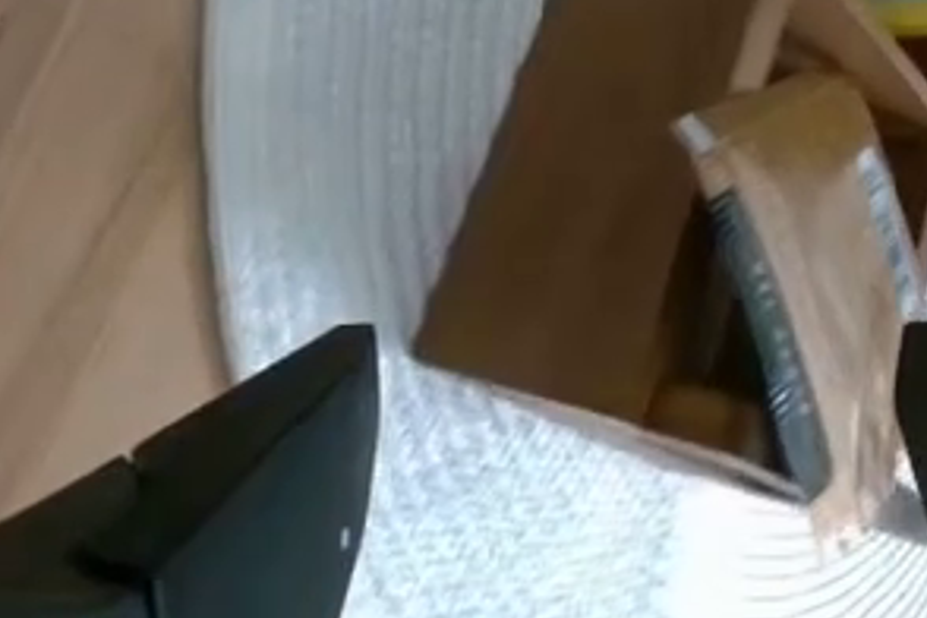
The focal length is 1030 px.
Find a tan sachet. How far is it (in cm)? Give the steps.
Pixel: (783, 143)
Endpoints: (763, 90), (890, 487)
Apparent size = √((890 - 763)² + (487 - 90)²) = 417 px
Physical size ≈ 6.8 cm
Distance = focal length · physical size / apparent size = 1030 · 6.8 / 417 = 16.8 cm
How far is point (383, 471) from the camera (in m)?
0.171
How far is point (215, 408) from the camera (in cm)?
8.3
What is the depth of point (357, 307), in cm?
16.6
